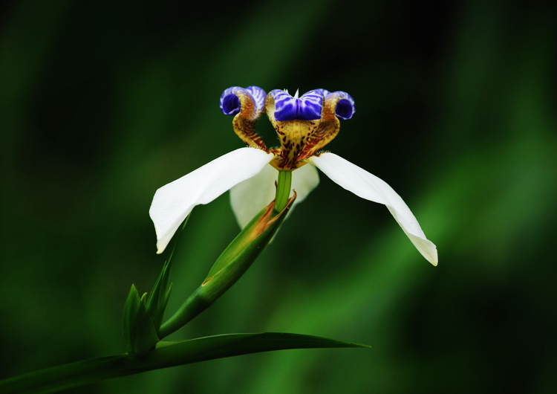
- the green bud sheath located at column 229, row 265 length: 5cm.
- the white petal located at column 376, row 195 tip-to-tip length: 4cm.
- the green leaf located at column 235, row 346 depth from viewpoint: 19cm.
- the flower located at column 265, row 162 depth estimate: 20cm.
